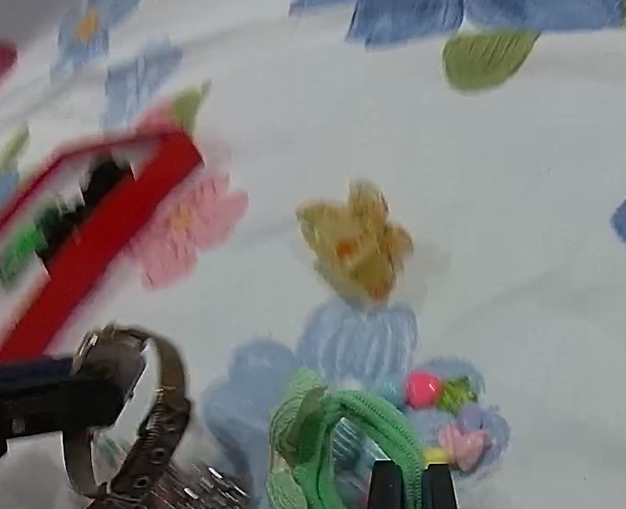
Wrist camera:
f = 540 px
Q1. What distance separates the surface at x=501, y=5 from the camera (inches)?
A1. Close to 12.5 inches.

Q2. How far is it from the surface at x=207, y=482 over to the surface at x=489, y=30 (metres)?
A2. approx 0.292 metres

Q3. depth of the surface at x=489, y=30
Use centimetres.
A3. The surface at x=489, y=30 sits about 30.1 centimetres away.

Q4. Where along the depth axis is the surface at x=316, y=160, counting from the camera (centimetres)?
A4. 27.5 centimetres or so.

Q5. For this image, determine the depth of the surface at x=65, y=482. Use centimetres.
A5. I'd say 20.2 centimetres.

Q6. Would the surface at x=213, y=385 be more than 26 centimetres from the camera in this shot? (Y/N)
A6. N

